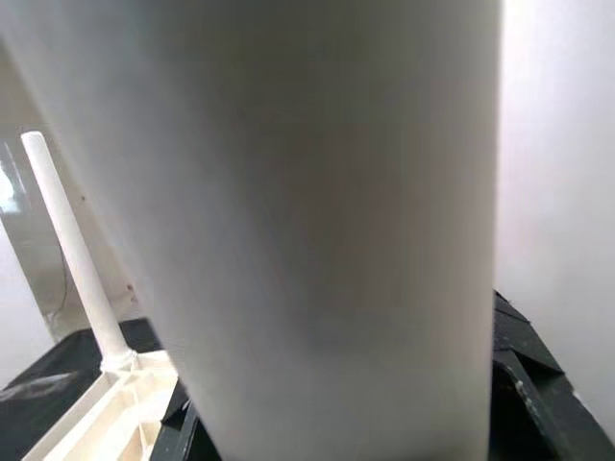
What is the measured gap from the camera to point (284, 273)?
5.1 centimetres

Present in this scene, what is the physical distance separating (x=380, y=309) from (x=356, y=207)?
0.051 ft

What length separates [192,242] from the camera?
5.1cm

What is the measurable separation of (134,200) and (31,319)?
70.2 centimetres

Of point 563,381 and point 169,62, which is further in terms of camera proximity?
point 563,381

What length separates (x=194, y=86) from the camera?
43 mm

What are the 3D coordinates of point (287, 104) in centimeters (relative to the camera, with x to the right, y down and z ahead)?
(-0.2, -1.4, 4.4)

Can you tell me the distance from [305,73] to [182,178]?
0.02m

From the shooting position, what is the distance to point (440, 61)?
45 millimetres

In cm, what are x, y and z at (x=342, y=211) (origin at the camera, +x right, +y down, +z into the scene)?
(0.4, -0.2, 4.8)

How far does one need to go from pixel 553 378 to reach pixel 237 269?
5.4 centimetres

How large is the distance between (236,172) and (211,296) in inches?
0.73

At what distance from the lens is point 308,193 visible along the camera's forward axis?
0.155 ft

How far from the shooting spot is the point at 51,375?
0.57m

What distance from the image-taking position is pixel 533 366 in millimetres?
65

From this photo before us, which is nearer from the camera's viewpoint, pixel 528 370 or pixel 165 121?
pixel 165 121

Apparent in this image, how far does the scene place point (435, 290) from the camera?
0.06 meters

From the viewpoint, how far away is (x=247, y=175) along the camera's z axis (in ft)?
0.15

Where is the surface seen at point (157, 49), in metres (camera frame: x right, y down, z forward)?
(-0.016, -0.019, 0.042)

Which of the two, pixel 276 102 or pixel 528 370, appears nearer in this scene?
pixel 276 102

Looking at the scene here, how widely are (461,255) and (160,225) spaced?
4.2 centimetres
